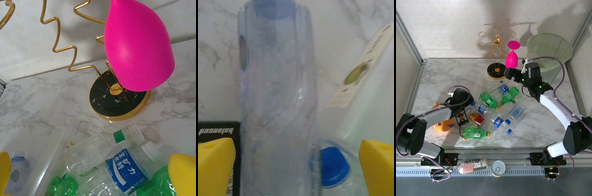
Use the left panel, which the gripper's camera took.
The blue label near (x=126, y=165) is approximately 4 cm in width.
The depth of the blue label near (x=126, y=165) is 26 cm.
